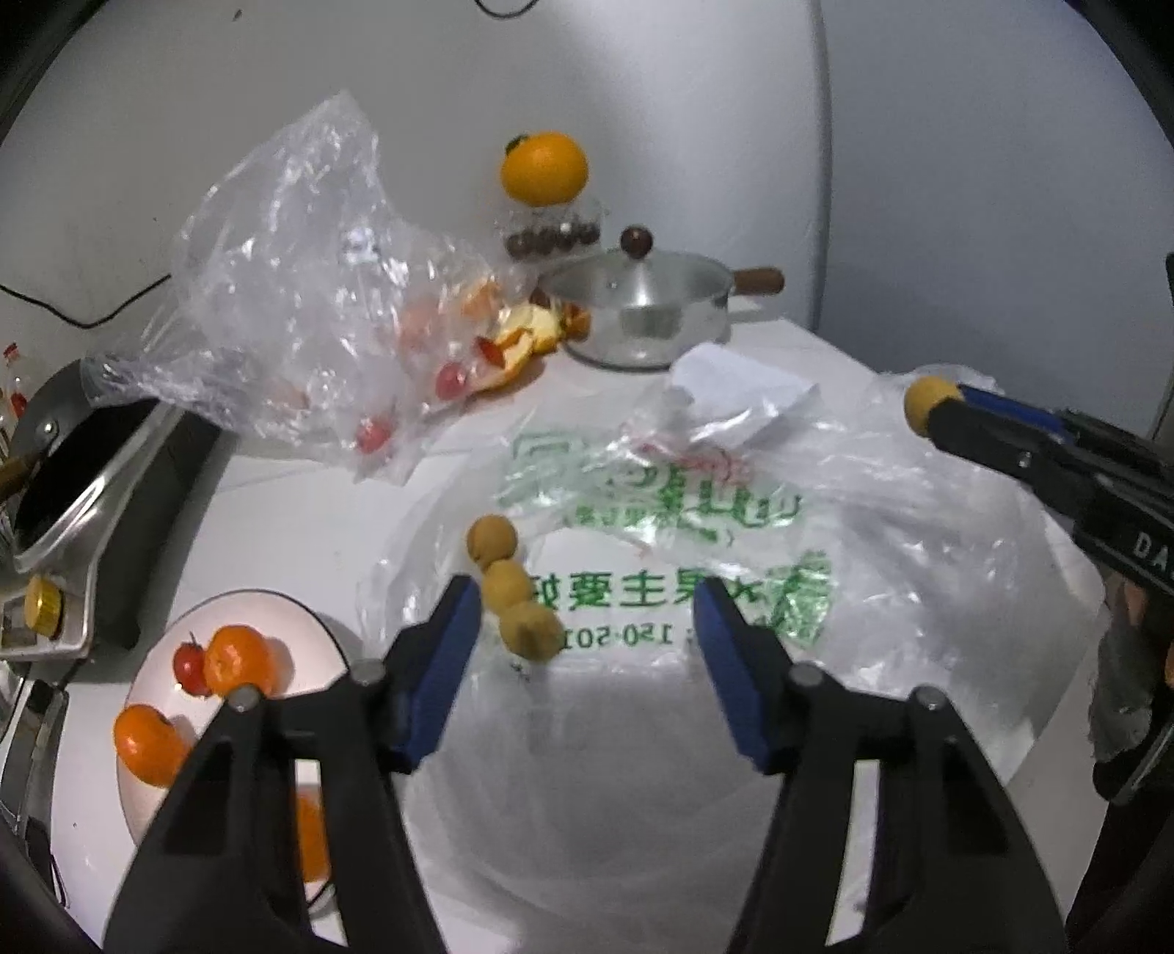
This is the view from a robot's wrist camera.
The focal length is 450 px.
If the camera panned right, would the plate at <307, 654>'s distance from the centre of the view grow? yes
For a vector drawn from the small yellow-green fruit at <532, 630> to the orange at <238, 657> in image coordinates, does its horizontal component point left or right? left
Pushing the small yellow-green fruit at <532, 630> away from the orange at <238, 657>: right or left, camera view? right
